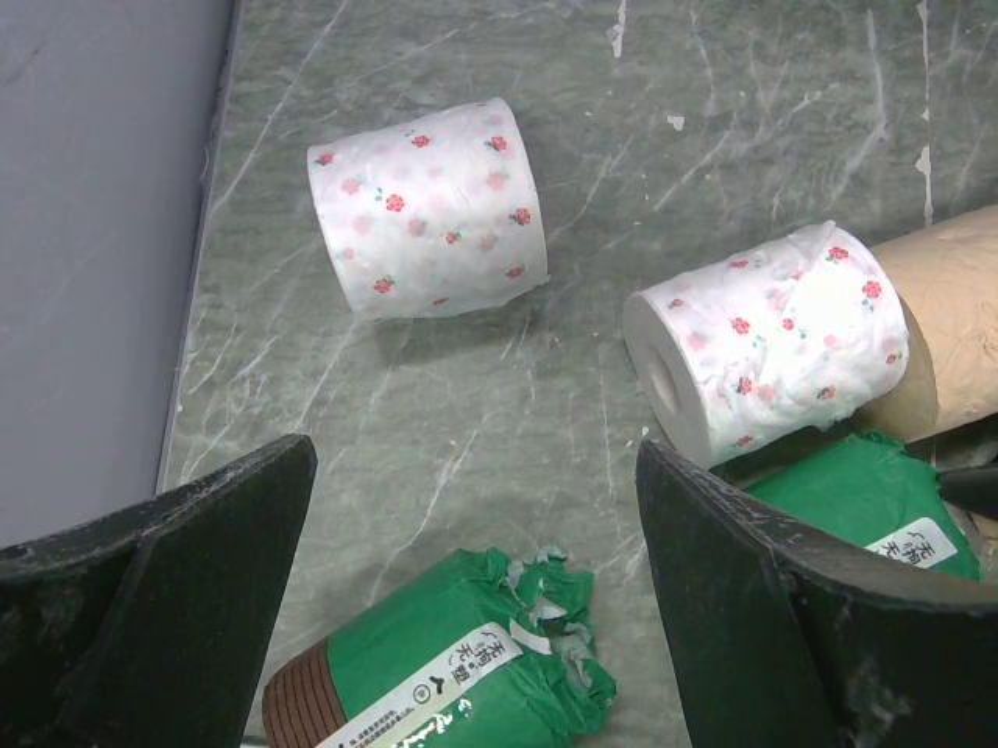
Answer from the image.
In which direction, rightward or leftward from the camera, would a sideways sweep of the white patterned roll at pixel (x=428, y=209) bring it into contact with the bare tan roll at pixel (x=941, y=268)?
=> rightward
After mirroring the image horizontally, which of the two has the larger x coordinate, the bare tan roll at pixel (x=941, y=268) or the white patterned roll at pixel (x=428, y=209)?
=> the white patterned roll
